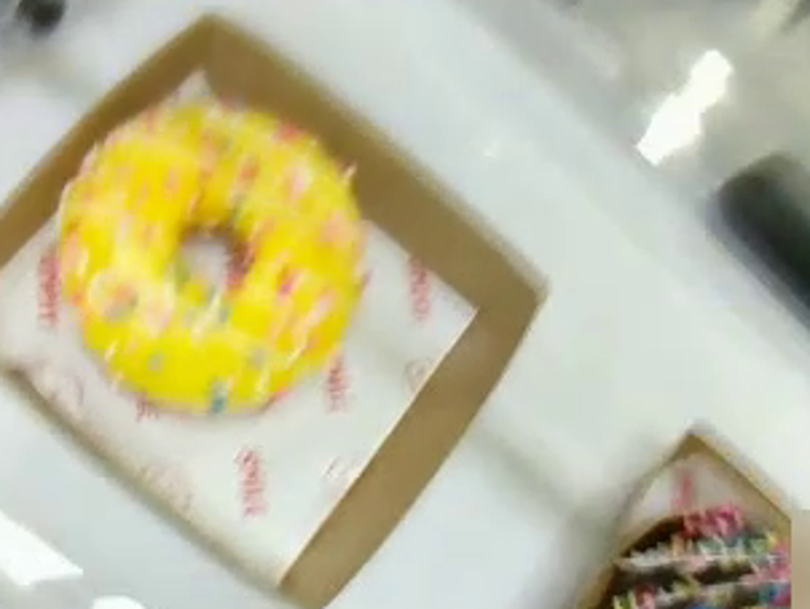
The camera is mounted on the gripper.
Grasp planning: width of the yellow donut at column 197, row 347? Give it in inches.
Around 3 inches, I'd say.
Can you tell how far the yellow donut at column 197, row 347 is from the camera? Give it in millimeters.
About 270 millimeters from the camera.
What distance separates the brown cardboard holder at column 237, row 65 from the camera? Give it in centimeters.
30 centimeters, roughly.
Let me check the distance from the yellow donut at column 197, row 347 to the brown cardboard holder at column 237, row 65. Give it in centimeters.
The distance is about 10 centimeters.
